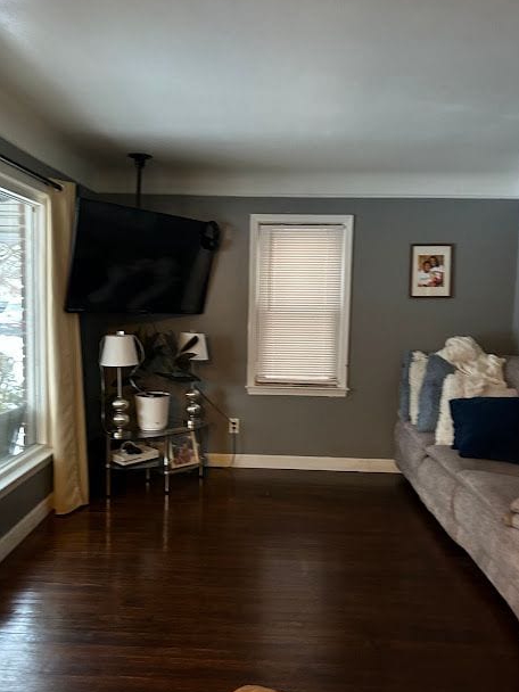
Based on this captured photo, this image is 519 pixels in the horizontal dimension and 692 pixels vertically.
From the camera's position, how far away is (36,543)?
2.88 metres

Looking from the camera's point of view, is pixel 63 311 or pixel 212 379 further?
pixel 212 379

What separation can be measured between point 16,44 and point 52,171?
4.14 ft

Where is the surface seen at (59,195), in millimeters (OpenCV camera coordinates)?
(-1175, -886, 3122)

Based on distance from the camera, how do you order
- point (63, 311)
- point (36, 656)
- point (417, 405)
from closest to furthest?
point (36, 656) < point (63, 311) < point (417, 405)

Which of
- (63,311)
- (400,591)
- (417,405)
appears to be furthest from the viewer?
(417,405)

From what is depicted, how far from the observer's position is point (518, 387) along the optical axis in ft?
11.2

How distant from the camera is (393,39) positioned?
1.92 metres

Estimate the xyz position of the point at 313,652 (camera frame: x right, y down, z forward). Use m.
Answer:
(0.21, 1.18, 2.04)

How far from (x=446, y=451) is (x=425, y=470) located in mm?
217

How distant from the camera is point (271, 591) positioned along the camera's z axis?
2465mm

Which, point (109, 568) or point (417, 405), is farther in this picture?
point (417, 405)

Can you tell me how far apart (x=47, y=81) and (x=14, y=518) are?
219 centimetres

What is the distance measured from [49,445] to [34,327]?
2.42ft

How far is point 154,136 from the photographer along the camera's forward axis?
10.4 ft

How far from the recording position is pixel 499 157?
347 cm

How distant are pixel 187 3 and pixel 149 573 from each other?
2.40 metres

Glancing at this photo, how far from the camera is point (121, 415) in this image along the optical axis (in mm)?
3589

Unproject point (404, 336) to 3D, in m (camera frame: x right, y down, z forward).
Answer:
(1.12, -0.07, 4.11)

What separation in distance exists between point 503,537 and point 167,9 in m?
2.40

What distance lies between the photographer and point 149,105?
264 centimetres

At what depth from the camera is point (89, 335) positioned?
391cm

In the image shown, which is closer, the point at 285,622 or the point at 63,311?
the point at 285,622
